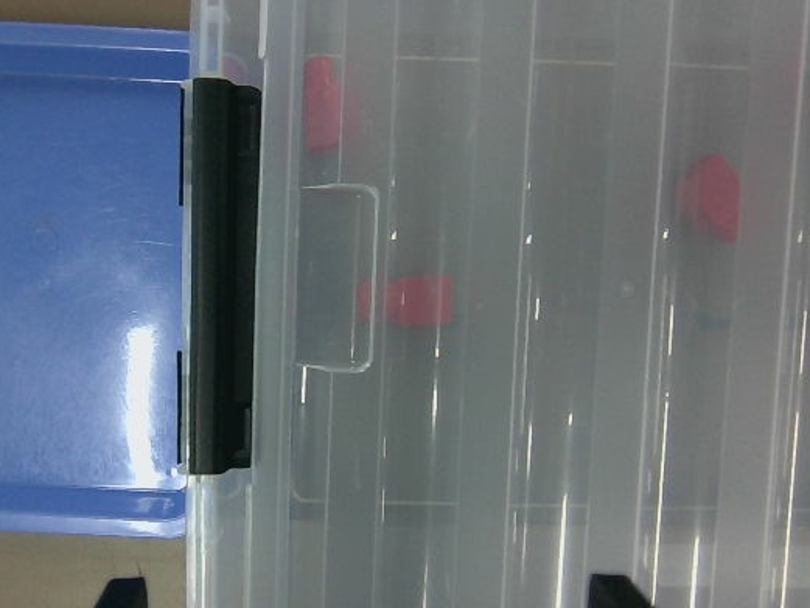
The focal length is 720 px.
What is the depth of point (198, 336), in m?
0.33
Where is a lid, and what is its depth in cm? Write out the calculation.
Position in the image: (6, 154)
Endpoints: (4, 527), (9, 24)
Span in pixels = sqrt((9 - 4)^2 + (527 - 24)^2) = 503 px
Real span ≈ 33.1 cm
Depth = focal length * real span / span in pixels = 720 * 33.1 / 503 = 47.4 cm
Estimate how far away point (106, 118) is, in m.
0.49
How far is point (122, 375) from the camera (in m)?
0.50
